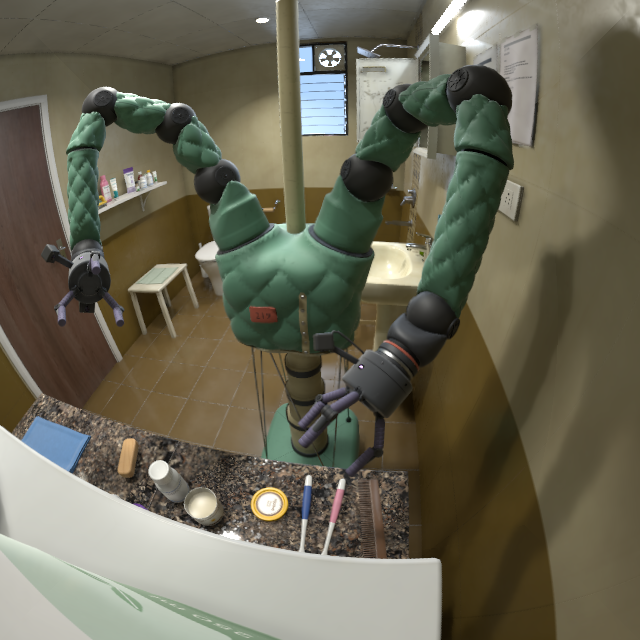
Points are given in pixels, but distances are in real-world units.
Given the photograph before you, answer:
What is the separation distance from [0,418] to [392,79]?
8.699 feet

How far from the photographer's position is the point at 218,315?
2.538 m

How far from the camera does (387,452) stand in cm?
145.5

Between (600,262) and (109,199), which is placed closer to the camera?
(600,262)

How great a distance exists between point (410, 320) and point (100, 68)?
8.581 feet

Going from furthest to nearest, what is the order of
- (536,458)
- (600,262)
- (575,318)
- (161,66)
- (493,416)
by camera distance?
(161,66) > (493,416) > (536,458) > (575,318) > (600,262)

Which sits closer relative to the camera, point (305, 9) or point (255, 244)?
point (255, 244)

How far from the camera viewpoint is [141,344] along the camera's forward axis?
87.25 inches

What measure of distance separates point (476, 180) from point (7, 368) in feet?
6.869

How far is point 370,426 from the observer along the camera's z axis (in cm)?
160.0

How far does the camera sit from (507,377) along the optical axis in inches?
24.53

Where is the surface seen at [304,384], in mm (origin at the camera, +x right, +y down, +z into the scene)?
(-52, 216, 996)

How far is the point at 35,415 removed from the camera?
598 millimetres

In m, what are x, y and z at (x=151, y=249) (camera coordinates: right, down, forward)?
(-1.508, -0.631, 2.375)

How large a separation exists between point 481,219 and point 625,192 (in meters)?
0.245

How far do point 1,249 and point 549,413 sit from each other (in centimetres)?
225.5

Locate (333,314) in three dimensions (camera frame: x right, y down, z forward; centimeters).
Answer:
(3.1, -1.2, 68.6)

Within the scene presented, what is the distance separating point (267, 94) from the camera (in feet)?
7.046

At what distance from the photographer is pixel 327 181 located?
258.2cm

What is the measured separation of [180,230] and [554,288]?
313.4 cm

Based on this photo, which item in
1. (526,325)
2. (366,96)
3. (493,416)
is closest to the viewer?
(526,325)

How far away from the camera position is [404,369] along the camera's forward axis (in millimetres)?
370

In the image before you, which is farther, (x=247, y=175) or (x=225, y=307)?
(x=247, y=175)
